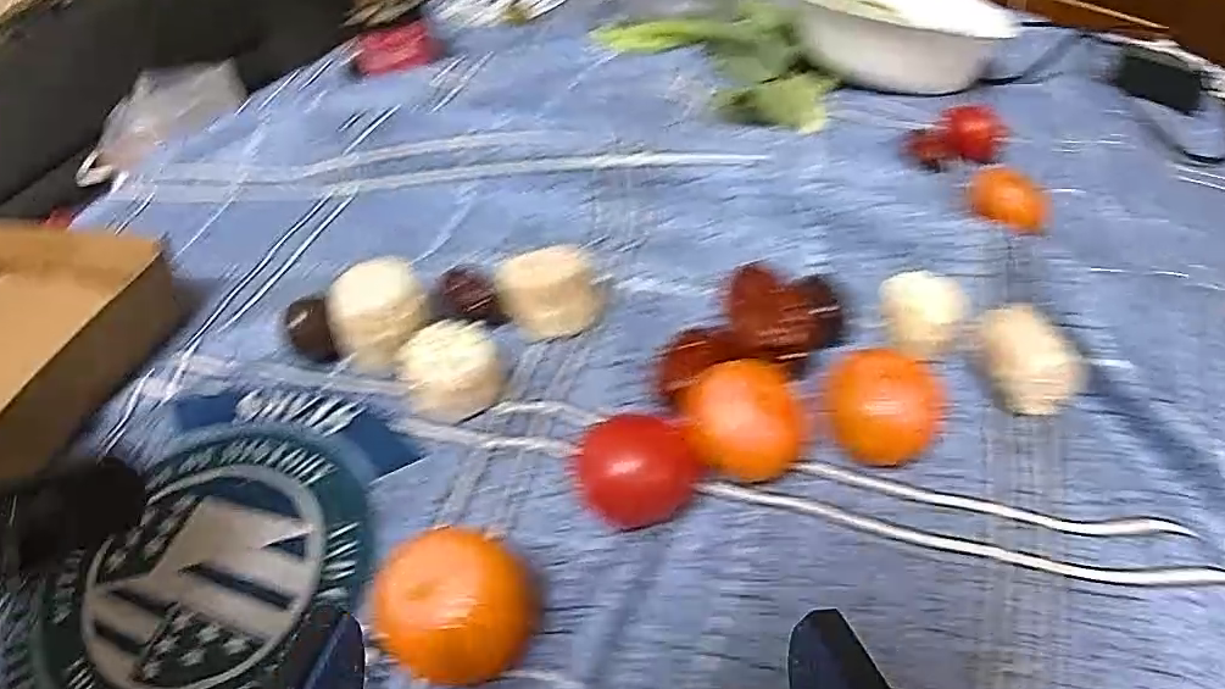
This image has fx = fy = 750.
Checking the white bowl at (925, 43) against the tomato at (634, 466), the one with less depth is the tomato.
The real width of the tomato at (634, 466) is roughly 3 centimeters.
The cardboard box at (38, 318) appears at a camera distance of 31 centimeters.
